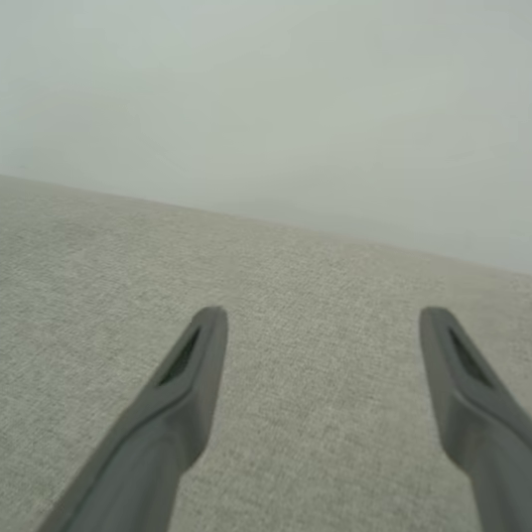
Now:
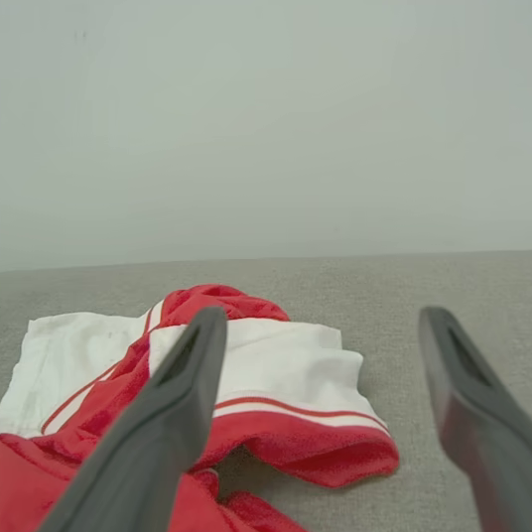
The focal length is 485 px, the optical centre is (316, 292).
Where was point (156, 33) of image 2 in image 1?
out of view
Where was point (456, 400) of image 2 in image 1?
on the gripper
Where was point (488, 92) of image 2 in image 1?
out of view
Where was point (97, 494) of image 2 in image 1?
on the gripper
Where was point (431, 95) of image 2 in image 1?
out of view
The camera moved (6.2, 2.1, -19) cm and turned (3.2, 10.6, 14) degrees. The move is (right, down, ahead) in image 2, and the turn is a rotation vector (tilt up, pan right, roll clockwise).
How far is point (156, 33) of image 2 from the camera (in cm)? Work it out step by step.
Match in image 1: out of view, so can't triangulate
Depth ≈ 60.6 cm
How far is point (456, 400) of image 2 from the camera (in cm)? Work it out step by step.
Match in image 1: it moves with the camera, so can't triangulate
Depth ≈ 8.2 cm
